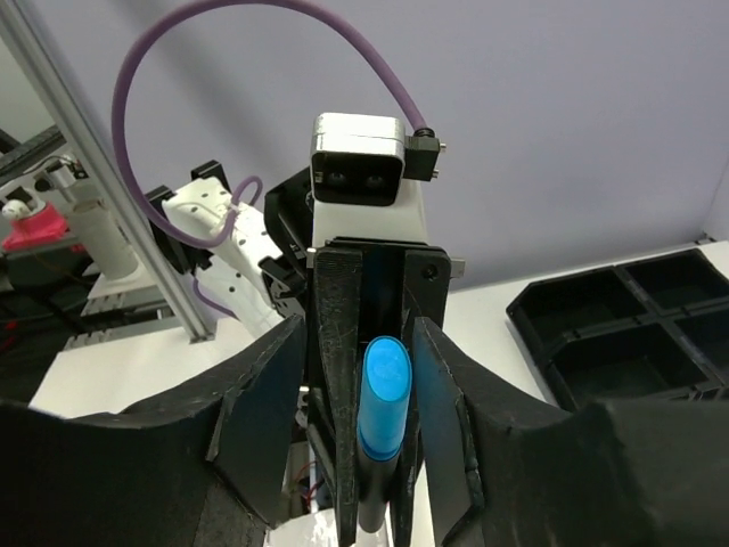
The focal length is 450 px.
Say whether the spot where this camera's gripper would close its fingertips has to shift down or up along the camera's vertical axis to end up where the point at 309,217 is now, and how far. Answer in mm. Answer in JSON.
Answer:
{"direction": "up", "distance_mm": 53}

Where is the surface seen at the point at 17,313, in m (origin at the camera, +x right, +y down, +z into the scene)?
(-1.943, 0.237, 2.406)

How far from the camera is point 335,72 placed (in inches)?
24.14

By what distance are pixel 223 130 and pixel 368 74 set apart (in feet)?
0.726

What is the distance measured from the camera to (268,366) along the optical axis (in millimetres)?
102

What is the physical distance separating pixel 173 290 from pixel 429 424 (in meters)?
0.769

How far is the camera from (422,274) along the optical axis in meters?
0.211

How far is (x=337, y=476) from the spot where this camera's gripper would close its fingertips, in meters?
0.069

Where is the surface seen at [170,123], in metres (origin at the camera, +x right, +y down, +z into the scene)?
(-0.287, -0.206, 0.624)

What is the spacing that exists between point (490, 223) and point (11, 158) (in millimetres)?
847

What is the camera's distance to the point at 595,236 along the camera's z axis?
2.827ft

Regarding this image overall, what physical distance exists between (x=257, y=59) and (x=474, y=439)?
0.633m

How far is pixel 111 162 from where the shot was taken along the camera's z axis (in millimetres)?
640

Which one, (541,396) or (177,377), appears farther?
(177,377)

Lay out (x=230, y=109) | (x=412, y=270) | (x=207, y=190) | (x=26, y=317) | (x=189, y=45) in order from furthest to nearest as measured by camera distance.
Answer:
(x=26, y=317) > (x=230, y=109) > (x=189, y=45) > (x=207, y=190) > (x=412, y=270)

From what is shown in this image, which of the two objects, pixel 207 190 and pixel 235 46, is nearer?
pixel 207 190

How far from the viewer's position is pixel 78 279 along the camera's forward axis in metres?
1.459

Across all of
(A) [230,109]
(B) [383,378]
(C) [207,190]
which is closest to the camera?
(B) [383,378]

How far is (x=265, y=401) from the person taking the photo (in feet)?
0.328

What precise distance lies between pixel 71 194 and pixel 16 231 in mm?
563

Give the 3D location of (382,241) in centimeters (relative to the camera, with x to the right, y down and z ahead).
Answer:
(0.4, -1.5, 22.6)

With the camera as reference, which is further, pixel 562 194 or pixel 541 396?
pixel 562 194

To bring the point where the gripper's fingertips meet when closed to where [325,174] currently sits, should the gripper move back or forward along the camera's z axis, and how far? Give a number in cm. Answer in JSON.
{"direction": "forward", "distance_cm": 6.1}

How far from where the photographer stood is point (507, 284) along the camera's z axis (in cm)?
83.6

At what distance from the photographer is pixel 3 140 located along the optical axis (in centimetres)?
113.1

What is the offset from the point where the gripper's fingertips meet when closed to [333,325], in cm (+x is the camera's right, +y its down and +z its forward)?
(-1.3, 0.6, 5.4)

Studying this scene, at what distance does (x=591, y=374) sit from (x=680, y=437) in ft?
2.324
